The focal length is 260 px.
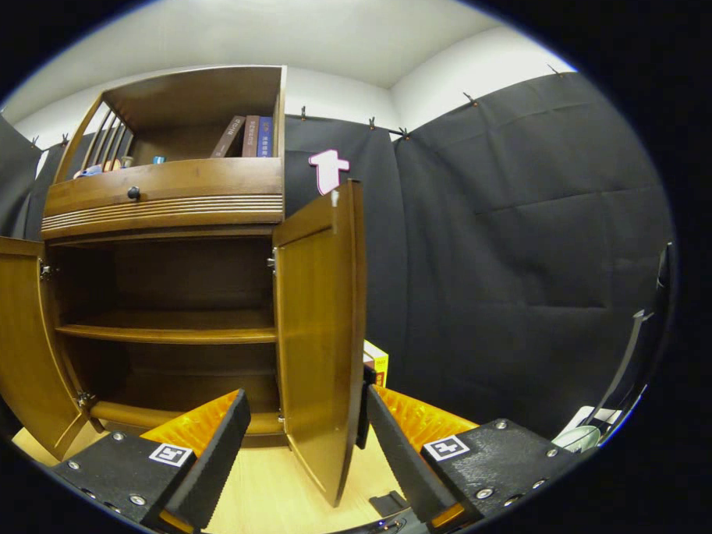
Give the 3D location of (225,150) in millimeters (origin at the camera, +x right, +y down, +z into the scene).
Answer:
(-351, -389, 568)

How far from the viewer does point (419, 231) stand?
4.038ft

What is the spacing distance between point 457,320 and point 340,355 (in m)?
0.94

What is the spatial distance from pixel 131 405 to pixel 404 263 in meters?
1.30

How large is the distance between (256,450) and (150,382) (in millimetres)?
468

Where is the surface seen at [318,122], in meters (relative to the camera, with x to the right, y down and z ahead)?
(-0.154, -0.893, 1.132)

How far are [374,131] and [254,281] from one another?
47.24 inches

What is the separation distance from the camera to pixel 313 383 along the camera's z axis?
27.4 centimetres

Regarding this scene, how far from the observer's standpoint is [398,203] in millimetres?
1263

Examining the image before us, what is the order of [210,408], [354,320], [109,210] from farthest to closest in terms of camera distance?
[109,210]
[354,320]
[210,408]

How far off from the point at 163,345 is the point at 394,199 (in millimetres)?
1297

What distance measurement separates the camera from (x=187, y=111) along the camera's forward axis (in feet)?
1.85

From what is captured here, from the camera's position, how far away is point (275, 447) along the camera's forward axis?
476mm

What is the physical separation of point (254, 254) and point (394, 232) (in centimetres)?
71.2

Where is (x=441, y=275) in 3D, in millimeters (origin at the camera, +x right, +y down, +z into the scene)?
(399, 42, 1109)

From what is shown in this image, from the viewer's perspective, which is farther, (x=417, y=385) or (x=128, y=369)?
(x=417, y=385)

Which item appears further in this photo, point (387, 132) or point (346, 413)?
point (387, 132)

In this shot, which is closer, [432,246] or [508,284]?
[508,284]

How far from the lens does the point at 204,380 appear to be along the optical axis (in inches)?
26.16

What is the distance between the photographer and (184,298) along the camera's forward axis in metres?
0.67

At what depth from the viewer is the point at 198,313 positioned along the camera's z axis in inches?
23.56

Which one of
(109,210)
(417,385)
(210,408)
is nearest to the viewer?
(210,408)

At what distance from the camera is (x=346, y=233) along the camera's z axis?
19.4 cm
